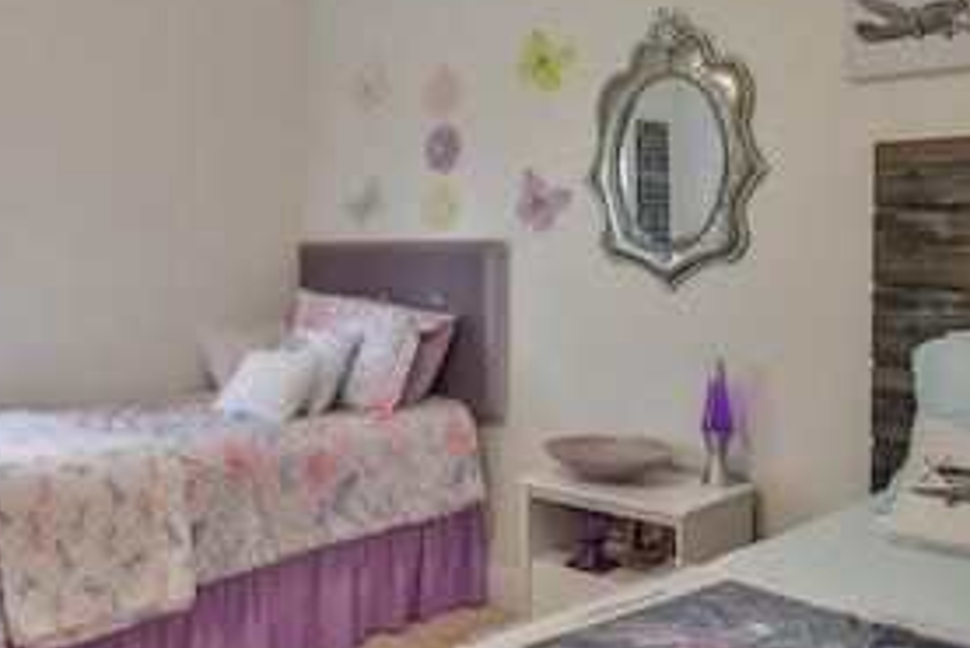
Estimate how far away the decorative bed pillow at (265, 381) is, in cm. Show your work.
Opposite edges: (218, 391), (312, 391)
Real span ≈ 31.3 cm
Span in the image = 312 − 218 = 94 px
Focal length ≈ 1070 px
Depth = focal length × real span / span in the image = 1070 × 31.3 / 94 = 356.3 cm
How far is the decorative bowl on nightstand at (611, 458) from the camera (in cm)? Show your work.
Opposite edges: (546, 455), (677, 461)
Real span ≈ 38.6 cm
Span in the image = √((677 − 546)² + (461 − 455)²) = 131 px
Depth = focal length × real span / span in the image = 1070 × 38.6 / 131 = 315.3 cm
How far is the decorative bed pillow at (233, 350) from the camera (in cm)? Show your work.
Opposite edges: (209, 385), (284, 330)
Real span ≈ 36.0 cm
Span in the image = √((284 − 209)² + (385 − 330)²) = 93 px
Depth = focal length × real span / span in the image = 1070 × 36.0 / 93 = 414.2 cm
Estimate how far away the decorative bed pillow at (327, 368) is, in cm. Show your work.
Opposite edges: (316, 329), (316, 415)
Real span ≈ 29.7 cm
Span in the image = 415 − 329 = 86 px
Depth = focal length × real span / span in the image = 1070 × 29.7 / 86 = 369.5 cm
